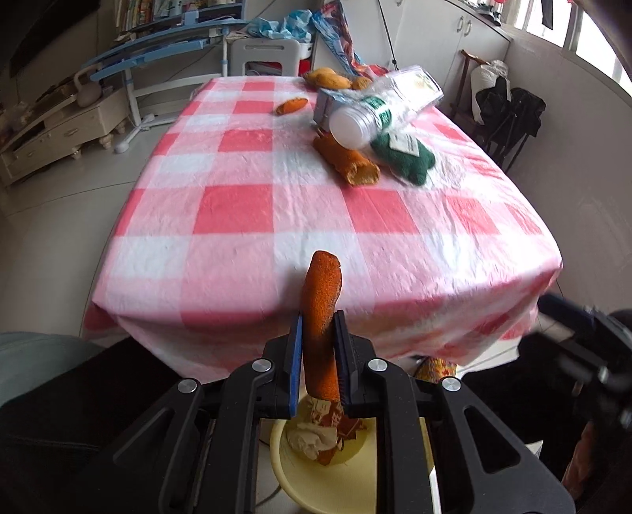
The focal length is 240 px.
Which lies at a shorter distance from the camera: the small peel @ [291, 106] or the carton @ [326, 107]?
The carton.
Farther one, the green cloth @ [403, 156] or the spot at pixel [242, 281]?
The green cloth @ [403, 156].
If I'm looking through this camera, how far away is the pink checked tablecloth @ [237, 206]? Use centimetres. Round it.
Roughly 17 cm.
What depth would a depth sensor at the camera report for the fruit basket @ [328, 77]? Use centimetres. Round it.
Roughly 34 cm.
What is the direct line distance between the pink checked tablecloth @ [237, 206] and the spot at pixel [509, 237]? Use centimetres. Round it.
Roughly 27 cm.
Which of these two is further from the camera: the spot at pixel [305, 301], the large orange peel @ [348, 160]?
The large orange peel @ [348, 160].
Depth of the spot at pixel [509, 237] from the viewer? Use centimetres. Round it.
Roughly 20 cm.
